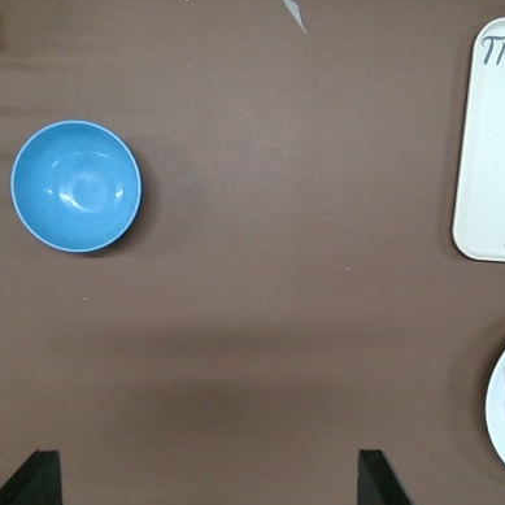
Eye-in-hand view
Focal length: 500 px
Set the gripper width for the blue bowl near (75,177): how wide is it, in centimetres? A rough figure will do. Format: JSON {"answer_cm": 13}
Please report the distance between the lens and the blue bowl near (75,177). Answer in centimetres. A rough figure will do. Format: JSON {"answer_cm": 56}
